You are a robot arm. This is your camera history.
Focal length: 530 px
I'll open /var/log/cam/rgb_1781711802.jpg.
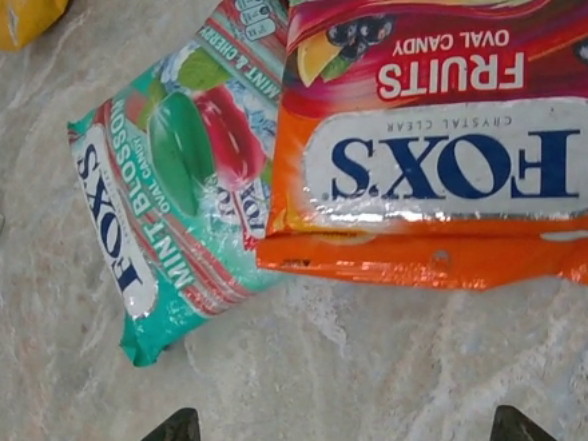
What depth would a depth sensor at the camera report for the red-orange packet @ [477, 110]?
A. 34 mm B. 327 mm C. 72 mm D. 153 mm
D
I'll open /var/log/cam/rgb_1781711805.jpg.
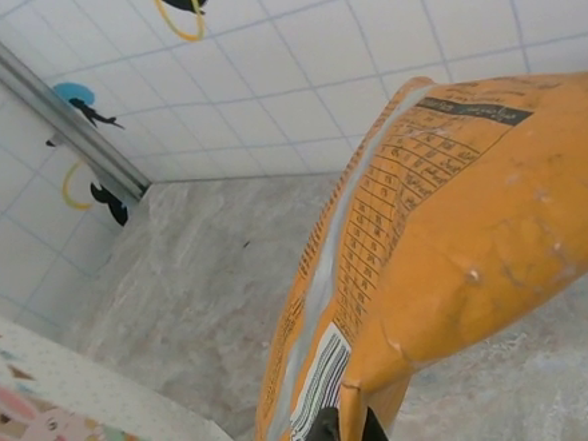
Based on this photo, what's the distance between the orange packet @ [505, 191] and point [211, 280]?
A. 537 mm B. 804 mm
A
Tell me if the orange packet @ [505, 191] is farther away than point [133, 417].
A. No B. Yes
A
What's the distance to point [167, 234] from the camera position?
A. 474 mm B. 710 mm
B
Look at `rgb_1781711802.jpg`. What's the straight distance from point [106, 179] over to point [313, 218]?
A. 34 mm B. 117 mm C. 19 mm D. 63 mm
B
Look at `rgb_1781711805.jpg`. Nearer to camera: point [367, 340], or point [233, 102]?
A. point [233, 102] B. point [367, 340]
B
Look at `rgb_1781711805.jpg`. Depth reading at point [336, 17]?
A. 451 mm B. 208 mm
A
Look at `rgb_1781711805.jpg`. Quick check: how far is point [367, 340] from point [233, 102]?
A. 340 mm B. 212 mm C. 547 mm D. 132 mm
C
